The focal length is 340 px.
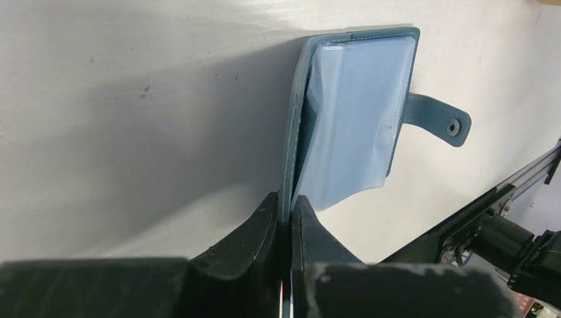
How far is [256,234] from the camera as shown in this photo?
0.096 meters

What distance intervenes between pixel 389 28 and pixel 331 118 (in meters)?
0.064

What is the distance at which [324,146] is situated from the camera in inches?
6.84

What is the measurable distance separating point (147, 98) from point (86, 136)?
0.024 m

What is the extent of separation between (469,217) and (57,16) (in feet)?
1.458

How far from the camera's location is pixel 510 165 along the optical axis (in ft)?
1.424

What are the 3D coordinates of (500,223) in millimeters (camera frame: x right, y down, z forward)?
(285, 83, 415)

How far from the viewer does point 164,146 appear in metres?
0.137

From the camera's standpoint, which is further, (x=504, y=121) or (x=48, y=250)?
(x=504, y=121)

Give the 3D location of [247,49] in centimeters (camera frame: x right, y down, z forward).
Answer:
(-1.3, -4.5, 13.9)

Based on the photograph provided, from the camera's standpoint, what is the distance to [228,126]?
0.492 ft

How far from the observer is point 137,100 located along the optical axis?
123mm

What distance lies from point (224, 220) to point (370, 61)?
0.109 m

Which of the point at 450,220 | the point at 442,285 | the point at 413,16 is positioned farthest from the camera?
the point at 450,220

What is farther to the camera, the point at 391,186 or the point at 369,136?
the point at 391,186

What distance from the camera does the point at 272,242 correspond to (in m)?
0.093

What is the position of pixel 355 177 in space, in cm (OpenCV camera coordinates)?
(4.6, 1.1, 20.3)

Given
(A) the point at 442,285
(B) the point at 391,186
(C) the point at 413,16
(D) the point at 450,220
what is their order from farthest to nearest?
(D) the point at 450,220 → (B) the point at 391,186 → (C) the point at 413,16 → (A) the point at 442,285

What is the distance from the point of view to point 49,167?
0.381 ft

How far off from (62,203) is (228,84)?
0.245 ft

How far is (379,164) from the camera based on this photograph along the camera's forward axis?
21.2 centimetres

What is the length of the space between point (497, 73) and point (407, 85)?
0.516ft

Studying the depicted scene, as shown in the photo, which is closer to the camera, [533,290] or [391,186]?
[391,186]
